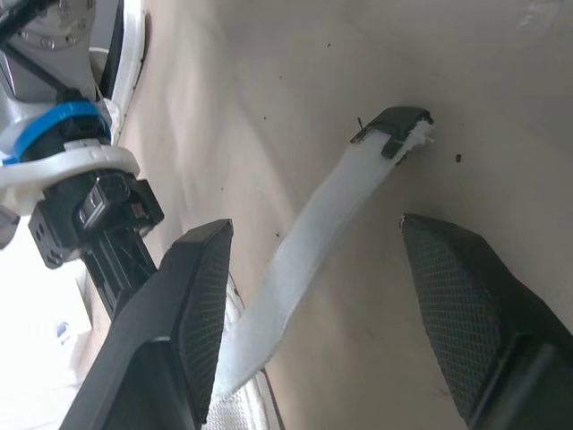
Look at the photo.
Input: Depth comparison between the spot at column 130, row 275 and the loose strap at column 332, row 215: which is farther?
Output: The spot at column 130, row 275
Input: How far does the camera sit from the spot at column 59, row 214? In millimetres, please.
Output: 171 mm
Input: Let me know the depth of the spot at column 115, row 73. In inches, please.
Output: 16.6 in
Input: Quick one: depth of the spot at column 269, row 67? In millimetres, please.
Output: 176 mm
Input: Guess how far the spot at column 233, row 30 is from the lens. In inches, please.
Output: 8.5 in
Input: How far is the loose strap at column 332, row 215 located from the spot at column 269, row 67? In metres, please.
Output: 0.105 m
